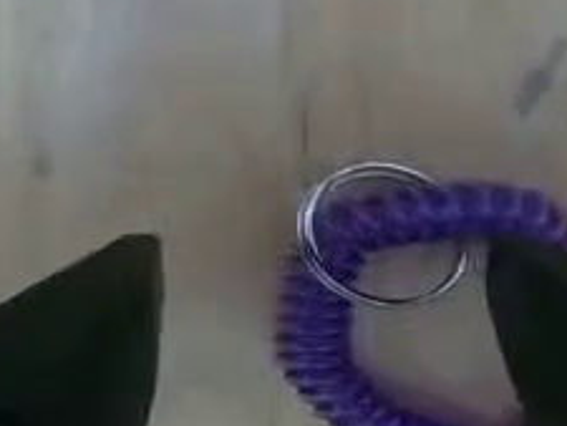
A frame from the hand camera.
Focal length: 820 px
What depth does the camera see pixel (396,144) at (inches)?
About 4.3 in.
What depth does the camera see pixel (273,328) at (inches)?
About 4.5 in.
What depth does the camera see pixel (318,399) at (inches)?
About 4.4 in.
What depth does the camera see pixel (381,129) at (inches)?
About 4.3 in.
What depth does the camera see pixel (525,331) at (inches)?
About 3.9 in.
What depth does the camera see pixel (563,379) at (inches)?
About 3.6 in.
